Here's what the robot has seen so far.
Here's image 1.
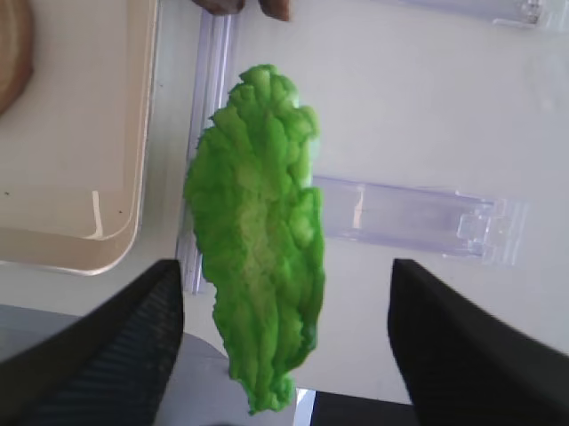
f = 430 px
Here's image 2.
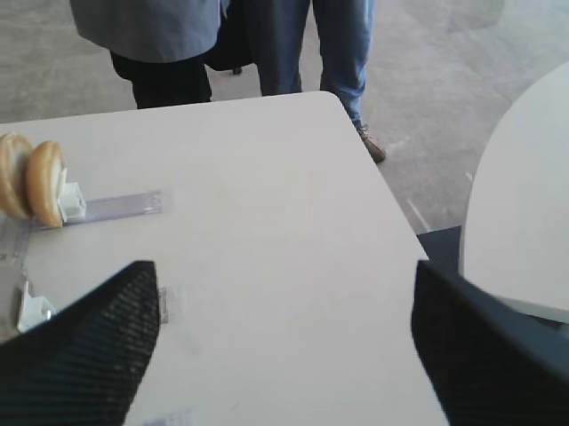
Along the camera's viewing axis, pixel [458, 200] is 1854 mm out.
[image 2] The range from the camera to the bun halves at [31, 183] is 452 mm.
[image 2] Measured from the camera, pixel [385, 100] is 2387 mm away.
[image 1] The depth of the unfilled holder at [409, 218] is 242 mm.
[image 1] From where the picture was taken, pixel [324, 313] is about 254 mm away.
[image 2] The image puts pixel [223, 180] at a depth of 578 mm.
